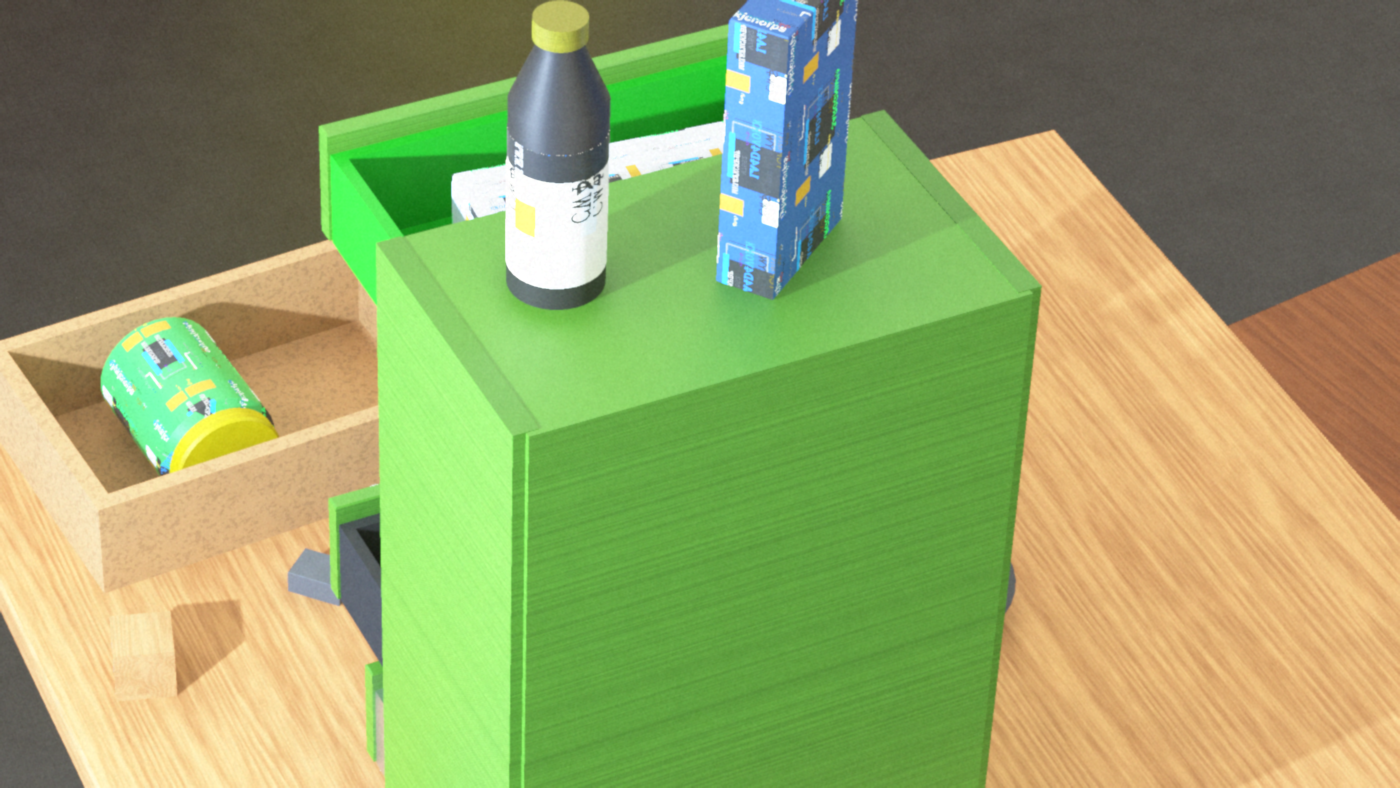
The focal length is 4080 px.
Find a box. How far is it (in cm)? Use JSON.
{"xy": [783, 137], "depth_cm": 219.0}
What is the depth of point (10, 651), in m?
3.926
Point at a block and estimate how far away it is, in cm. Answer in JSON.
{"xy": [312, 577], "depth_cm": 278.5}
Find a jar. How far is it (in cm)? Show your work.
Pixel: (181, 396)
Edge pixels: (132, 438), (232, 365)
Size in pixels = sqrt((232 - 132)^2 + (438 - 365)^2) = 124 px
Real size: about 8.6 cm
Distance from the camera = focal length * real size / size in pixels = 4080 * 8.6 / 124 = 283.0 cm
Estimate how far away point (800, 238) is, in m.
2.267
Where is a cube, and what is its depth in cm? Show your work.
Pixel: (143, 656)
Edge pixels: (139, 614), (147, 698)
Size in pixels = sqrt((147 - 139)^2 + (698 - 614)^2) = 84 px
Real size: about 5.6 cm
Distance from the camera = focal length * real size / size in pixels = 4080 * 5.6 / 84 = 272.0 cm
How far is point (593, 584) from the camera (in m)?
2.250
